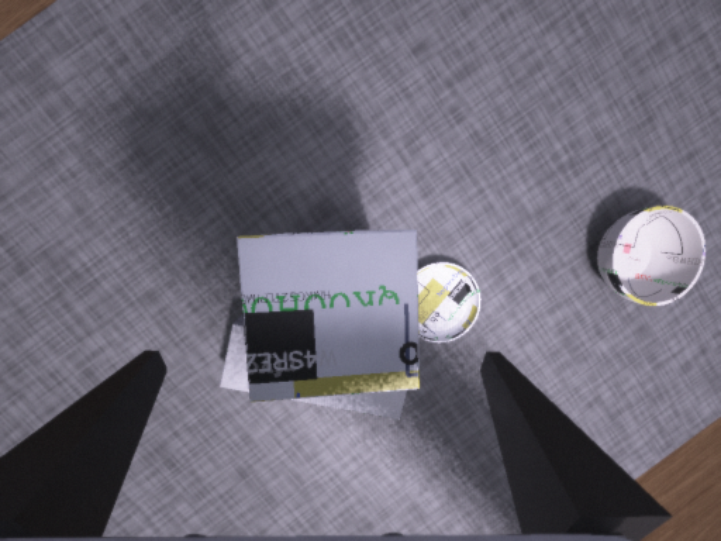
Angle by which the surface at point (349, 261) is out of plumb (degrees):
90
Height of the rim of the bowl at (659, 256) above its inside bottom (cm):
3
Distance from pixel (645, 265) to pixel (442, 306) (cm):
20
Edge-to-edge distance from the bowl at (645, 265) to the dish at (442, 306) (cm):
11
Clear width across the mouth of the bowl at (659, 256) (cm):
8
